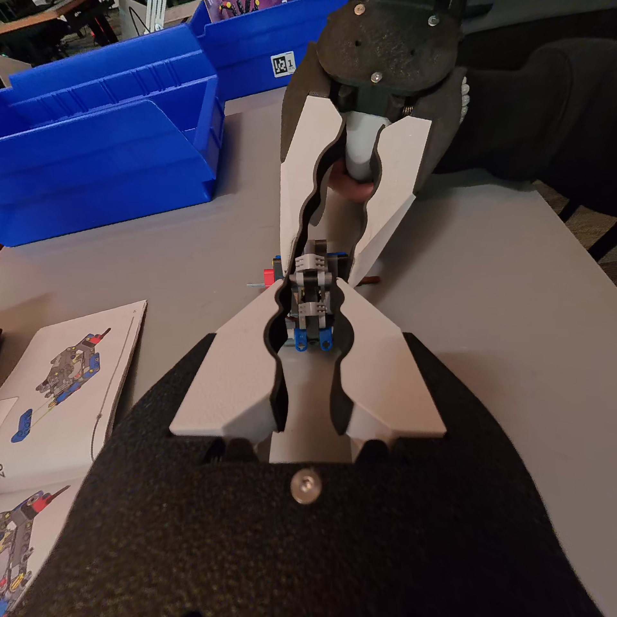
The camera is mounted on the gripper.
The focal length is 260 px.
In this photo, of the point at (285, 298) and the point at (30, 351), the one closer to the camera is the point at (285, 298).
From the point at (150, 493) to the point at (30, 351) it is 266 millimeters.
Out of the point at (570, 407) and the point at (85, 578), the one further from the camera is the point at (570, 407).
